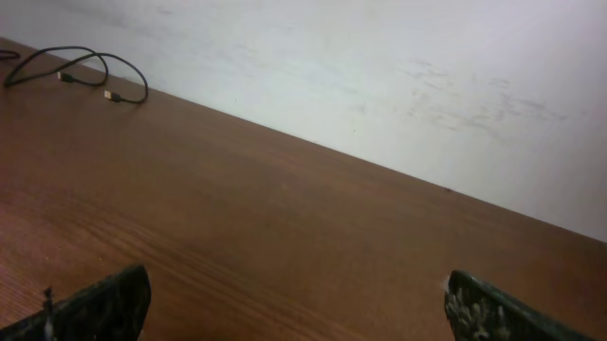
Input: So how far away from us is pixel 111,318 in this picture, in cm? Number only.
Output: 7.6
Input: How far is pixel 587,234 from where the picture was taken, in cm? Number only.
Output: 56.6
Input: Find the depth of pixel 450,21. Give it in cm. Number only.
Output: 50.2
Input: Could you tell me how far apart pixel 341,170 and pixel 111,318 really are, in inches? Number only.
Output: 20.3
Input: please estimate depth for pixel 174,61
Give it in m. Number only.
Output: 0.679
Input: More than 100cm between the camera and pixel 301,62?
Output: No
